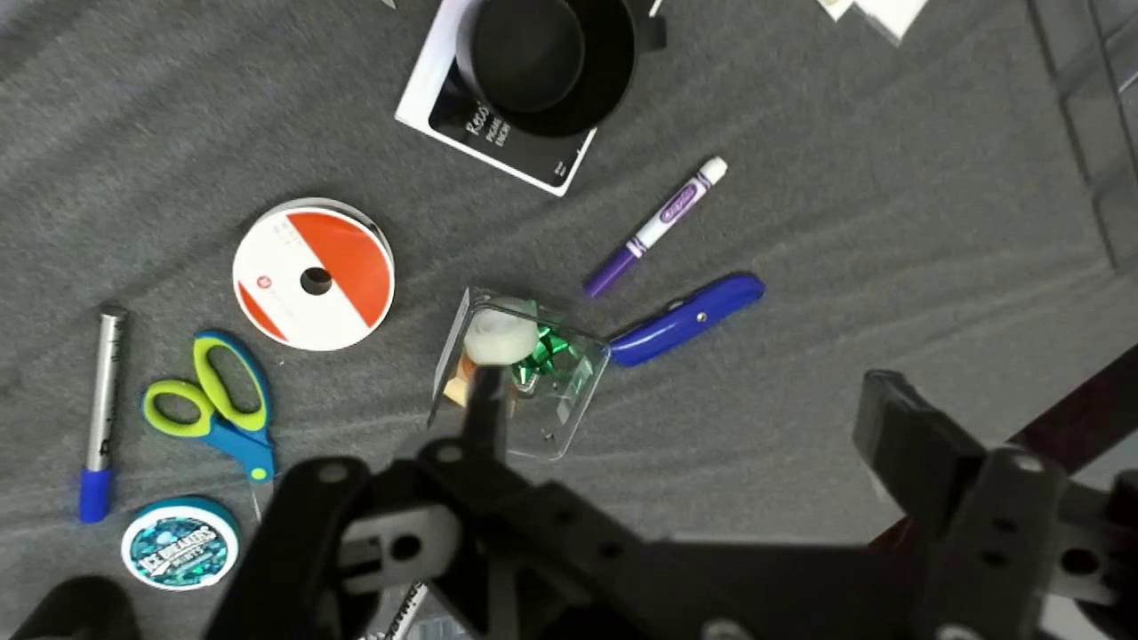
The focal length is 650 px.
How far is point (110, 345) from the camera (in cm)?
42.7
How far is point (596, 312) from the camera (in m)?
0.517
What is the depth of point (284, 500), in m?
0.100
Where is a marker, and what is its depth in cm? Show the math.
Location: (713, 170)
Edge pixels: (588, 295), (723, 160)
Apparent size = sqrt((723 - 588)^2 + (295 - 160)^2) = 191 px
True size: about 14.0 cm
Depth = focal length * true size / apparent size = 650 * 14.0 / 191 = 47.6 cm
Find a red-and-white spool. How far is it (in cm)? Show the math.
Location: (314, 263)
Edge pixels: (313, 198), (313, 349)
Apparent size = 349 - 198 = 151 px
True size: about 10.3 cm
Depth = focal length * true size / apparent size = 650 * 10.3 / 151 = 44.3 cm
